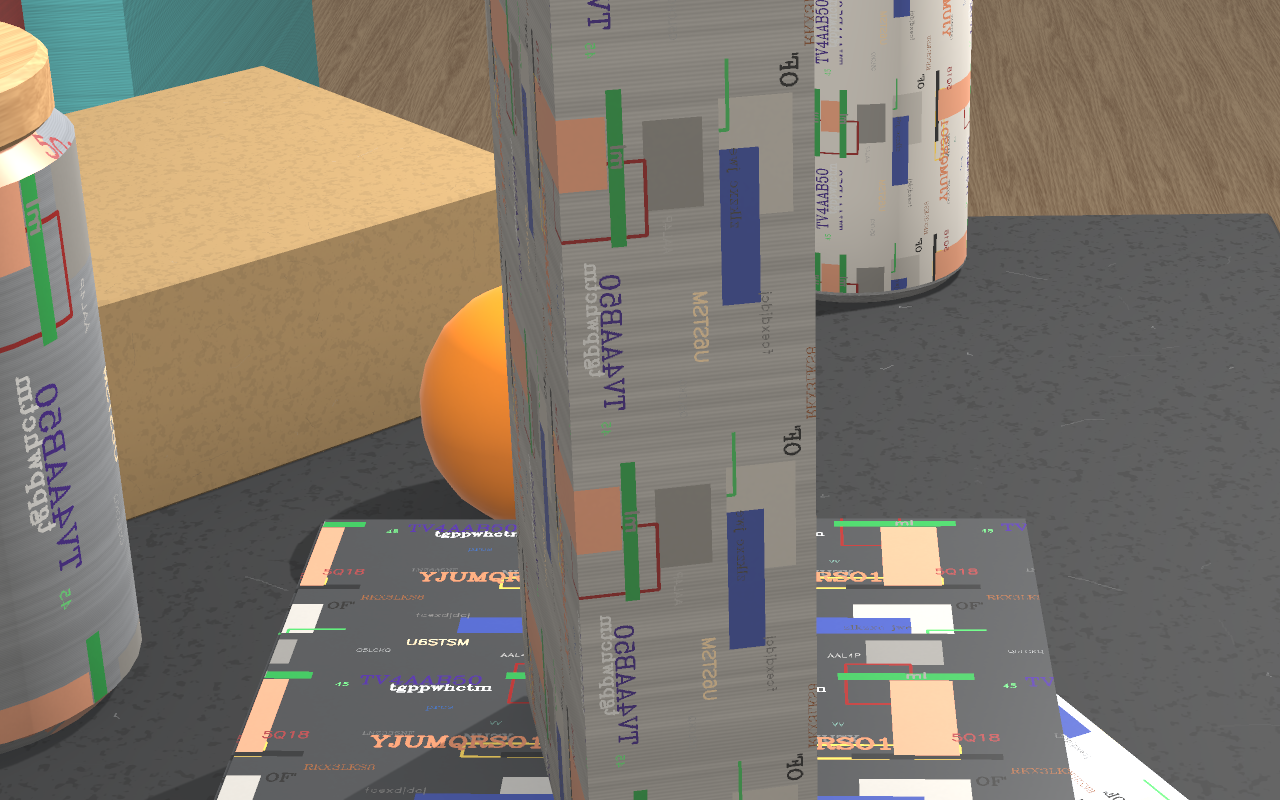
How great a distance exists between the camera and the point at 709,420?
1.191 feet

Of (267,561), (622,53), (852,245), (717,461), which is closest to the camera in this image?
(622,53)

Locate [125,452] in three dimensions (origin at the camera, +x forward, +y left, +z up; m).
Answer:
(0.660, 0.137, -0.014)

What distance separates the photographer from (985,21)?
3.35 meters

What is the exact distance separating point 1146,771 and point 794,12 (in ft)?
0.74

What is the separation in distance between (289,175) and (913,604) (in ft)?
0.97

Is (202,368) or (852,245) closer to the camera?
(202,368)

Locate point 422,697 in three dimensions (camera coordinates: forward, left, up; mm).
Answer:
(479, 42, -58)

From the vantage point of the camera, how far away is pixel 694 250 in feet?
1.15

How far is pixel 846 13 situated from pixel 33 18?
120.5 cm

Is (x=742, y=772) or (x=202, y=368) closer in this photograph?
(x=742, y=772)

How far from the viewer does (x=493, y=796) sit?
17.58 inches

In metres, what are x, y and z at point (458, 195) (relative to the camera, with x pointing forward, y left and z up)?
(0.709, 0.052, 0.059)

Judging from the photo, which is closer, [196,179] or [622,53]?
[622,53]

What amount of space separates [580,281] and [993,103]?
273.0 cm

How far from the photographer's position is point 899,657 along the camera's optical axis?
48.7 centimetres

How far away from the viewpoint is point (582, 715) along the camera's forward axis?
38.3 centimetres

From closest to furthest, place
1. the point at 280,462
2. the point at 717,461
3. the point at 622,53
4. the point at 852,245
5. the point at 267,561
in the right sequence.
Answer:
the point at 622,53, the point at 717,461, the point at 267,561, the point at 280,462, the point at 852,245

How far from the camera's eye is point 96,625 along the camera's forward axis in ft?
1.86

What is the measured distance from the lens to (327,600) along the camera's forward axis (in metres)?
0.52

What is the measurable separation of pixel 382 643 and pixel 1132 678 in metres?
0.18

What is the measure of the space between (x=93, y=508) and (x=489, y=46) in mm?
188

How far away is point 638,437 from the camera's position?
14.25 inches
